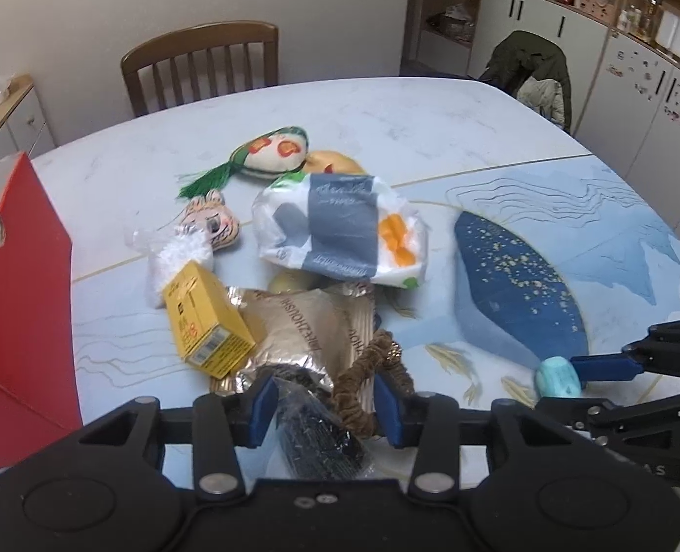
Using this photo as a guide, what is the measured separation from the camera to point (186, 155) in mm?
369

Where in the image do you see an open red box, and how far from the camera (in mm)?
[22,302], 161 mm

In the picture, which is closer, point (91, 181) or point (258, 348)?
point (258, 348)

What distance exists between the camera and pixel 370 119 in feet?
1.392

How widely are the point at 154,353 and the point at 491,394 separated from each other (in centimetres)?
22.0

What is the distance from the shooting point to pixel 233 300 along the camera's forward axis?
0.211m

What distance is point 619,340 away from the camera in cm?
23.2

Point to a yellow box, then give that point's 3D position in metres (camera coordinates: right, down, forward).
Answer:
(205, 324), at (-0.068, 0.024, 0.175)

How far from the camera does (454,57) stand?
1.490 m

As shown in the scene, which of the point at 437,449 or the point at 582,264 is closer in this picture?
the point at 437,449

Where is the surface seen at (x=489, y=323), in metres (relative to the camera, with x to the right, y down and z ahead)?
(0.106, 0.032, 0.242)

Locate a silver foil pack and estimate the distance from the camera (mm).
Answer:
(306, 336), 188 mm

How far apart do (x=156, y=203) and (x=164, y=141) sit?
0.131 m

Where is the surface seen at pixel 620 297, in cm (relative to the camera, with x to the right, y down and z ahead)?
(25.6, 1.6, 26.1)

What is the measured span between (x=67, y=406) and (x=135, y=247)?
153mm

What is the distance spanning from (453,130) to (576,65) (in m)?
1.748

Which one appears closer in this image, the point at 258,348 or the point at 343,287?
the point at 258,348

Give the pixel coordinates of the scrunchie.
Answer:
(360, 378)

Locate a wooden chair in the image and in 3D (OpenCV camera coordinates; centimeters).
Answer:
[200,39], at (-34.5, -60.5, 73.7)

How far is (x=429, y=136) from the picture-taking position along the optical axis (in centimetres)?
40.4

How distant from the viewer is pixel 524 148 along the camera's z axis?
0.410 m

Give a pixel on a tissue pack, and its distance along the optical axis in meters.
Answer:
(340, 228), 0.216 meters

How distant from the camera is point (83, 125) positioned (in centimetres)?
78.9
